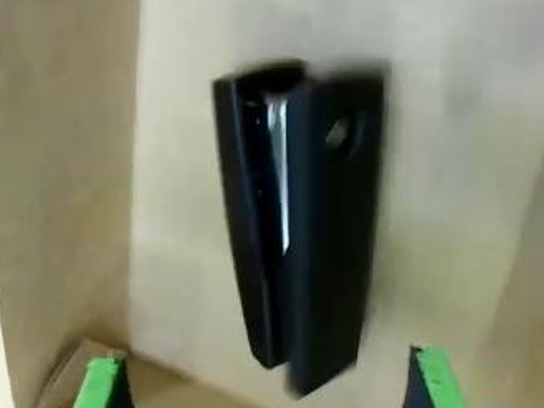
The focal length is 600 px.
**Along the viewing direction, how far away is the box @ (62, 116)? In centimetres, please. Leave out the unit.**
21.2

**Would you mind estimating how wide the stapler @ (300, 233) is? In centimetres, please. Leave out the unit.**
5.3

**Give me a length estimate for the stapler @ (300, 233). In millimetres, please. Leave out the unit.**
129

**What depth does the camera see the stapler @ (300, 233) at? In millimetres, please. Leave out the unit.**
198

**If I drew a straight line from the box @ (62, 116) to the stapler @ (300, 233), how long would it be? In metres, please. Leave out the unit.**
0.096

